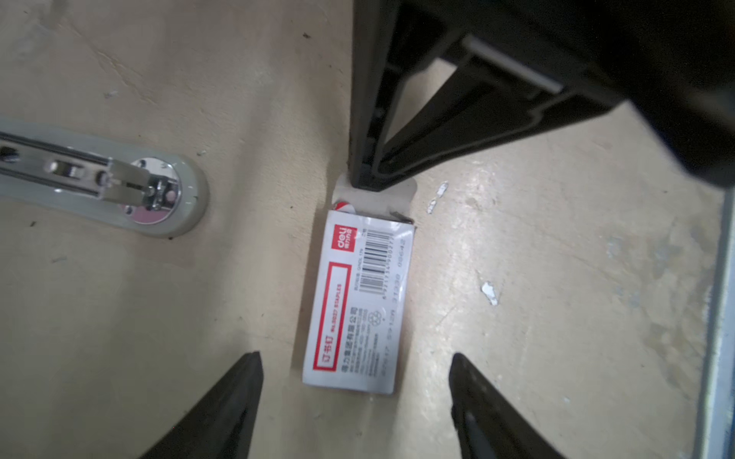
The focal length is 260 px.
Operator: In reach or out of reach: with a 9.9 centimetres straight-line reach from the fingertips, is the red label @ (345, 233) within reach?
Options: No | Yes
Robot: Yes
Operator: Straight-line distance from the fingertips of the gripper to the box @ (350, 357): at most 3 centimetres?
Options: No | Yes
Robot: Yes
